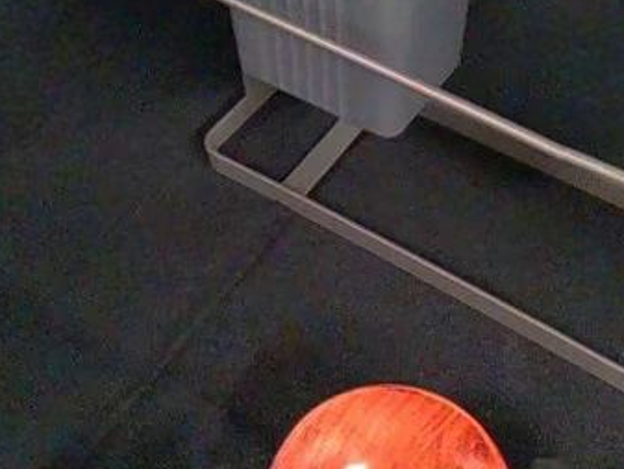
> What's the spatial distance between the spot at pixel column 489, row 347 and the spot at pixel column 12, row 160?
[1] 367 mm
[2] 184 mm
2
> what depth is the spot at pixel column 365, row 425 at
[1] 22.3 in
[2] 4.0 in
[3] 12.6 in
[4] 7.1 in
4
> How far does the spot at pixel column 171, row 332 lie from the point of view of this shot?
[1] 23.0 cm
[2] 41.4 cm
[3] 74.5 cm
1
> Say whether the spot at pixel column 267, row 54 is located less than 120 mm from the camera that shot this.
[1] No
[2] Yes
1
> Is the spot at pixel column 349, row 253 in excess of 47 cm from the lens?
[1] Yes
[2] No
2
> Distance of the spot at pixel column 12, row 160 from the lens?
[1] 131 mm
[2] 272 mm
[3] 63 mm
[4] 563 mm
2
